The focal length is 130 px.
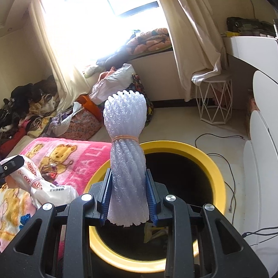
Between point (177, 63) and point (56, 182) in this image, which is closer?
point (56, 182)

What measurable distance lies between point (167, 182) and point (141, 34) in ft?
4.62

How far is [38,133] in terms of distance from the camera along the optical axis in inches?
53.55

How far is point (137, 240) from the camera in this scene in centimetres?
29.7

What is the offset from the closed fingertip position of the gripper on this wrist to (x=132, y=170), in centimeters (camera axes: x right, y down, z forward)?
(0.4, -1.1, -1.8)

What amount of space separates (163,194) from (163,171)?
0.23 m

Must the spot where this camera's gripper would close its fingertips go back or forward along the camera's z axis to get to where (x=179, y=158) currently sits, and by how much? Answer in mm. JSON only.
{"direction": "forward", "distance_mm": 147}

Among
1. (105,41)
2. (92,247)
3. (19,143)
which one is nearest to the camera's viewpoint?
(92,247)

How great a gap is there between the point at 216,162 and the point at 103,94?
3.453ft

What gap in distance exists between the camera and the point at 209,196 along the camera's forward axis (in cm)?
19.4

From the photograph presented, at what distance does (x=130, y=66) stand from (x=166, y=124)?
0.68 meters

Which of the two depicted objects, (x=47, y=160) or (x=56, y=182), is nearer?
(x=56, y=182)

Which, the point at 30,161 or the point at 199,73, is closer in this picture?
the point at 30,161

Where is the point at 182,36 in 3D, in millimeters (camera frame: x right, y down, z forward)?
(370, -819, 773)

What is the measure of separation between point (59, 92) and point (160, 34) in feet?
5.04

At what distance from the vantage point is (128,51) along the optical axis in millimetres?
1186

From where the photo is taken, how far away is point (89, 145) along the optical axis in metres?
0.44

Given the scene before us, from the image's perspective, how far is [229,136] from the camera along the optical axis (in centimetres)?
86.3

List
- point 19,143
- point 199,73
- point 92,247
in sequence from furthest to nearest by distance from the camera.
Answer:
1. point 19,143
2. point 199,73
3. point 92,247

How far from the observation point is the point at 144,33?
103.0cm

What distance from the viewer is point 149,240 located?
1.049 ft

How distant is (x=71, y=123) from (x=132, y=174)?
4.727 ft

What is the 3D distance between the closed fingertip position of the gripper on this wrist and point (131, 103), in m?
0.08

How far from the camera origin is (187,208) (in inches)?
2.74

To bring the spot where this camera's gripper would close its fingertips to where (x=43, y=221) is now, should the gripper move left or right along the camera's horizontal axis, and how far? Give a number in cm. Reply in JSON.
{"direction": "left", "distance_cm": 4.3}

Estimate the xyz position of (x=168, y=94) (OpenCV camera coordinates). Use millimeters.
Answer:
(331, -491, 1363)

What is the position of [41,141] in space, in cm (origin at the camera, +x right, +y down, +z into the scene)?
(-63.6, 1.8, 69.3)
